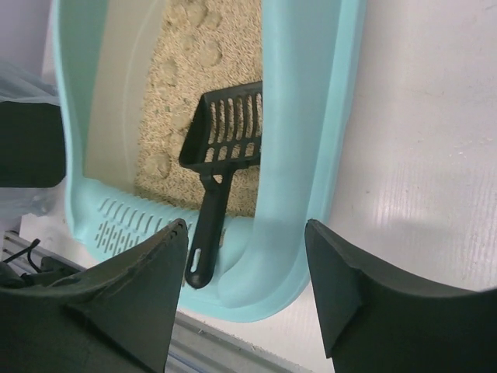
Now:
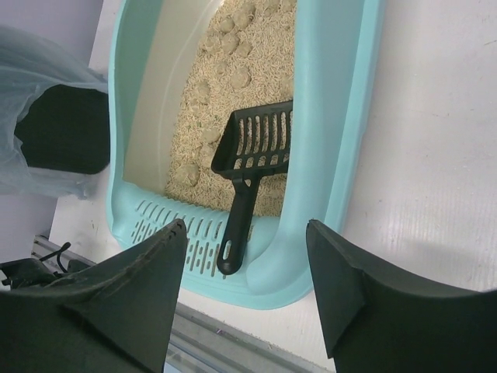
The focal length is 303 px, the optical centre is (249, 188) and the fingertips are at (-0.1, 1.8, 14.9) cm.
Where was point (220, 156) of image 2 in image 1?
[190, 147]
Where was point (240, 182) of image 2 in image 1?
[209, 179]
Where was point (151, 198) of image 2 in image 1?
[115, 196]
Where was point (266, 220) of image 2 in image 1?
[241, 221]
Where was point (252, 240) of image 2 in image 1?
[225, 246]
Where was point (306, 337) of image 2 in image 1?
[290, 339]
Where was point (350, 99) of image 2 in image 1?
[332, 80]
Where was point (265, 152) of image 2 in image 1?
[239, 140]
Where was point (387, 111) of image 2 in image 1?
[375, 89]
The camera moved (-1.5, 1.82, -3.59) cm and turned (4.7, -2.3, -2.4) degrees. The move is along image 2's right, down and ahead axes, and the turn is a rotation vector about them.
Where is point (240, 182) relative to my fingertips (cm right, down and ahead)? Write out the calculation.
In image 1: (209, 179)
Lens distortion: small
Corrected for the turn = (209, 179) rotated by (-4.7, 2.3, 2.4) degrees = (221, 202)
Disparity in y = 202 - 182 = 20 px
Pixels from centre = 202 - 188 = 14 px
Depth = (focal length * move down - pixels from centre * move ahead) / disparity = (303 * 1.82 - 14 * (-3.59)) / 20 = (551.46 - (-50.26)) / 20 = 601.72 / 20 = 30.1 cm
Right of the camera = (x - centre x) * depth / focal length = (240 - 249) * 30.1 / 303 = -0.9 cm
Down from the camera = (y - centre y) * depth / focal length = (182 - 188) * 30.1 / 303 = -0.6 cm
From the fingertips = (right, down, depth) - fingertips = (-0.9, -0.6, 30.1) - (-0.1, 1.8, 14.9) = (-0.8, -2.4, 15.2) cm
Would the fingertips close on that exact spot? no
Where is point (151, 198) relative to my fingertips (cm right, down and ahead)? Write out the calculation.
In image 1: (115, 196)
Lens distortion: small
Corrected for the turn = (115, 196) rotated by (-4.7, 2.3, 2.4) degrees = (128, 215)
Disparity in x = 128 - 151 = -23 px
Pixels from centre = 128 - 249 = -121 px
Depth = (focal length * move right - pixels from centre * move ahead) / disparity = (303 * (-1.5) - (-121) * (-3.59)) / (-23) = (-454.5 - 434.39) / (-23) = -888.89 / (-23) = 38.6 cm
Right of the camera = (x - centre x) * depth / focal length = (151 - 249) * 38.6 / 303 = -12.5 cm
Down from the camera = (y - centre y) * depth / focal length = (198 - 188) * 38.6 / 303 = 1.3 cm
From the fingertips = (right, down, depth) - fingertips = (-12.5, 1.3, 38.6) - (-0.1, 1.8, 14.9) = (-12.4, -0.5, 23.7) cm
Would the fingertips close on that exact spot? no
